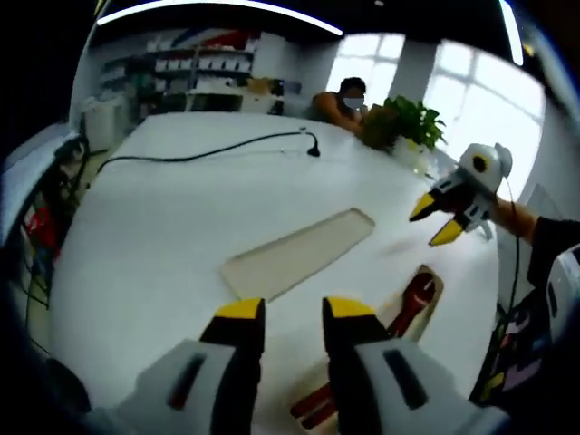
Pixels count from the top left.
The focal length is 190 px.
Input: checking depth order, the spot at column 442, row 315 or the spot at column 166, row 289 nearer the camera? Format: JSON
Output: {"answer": "spot at column 166, row 289"}
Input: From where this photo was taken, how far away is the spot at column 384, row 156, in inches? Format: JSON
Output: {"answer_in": 31.9}
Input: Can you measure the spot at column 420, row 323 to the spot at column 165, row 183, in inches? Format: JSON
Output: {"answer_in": 15.9}
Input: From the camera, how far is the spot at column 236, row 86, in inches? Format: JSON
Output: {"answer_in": 85.3}
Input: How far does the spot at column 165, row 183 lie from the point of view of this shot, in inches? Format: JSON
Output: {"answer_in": 9.8}
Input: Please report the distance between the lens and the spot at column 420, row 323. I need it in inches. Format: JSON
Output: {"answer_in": 6.2}
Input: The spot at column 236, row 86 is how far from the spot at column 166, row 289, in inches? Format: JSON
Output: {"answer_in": 113.3}
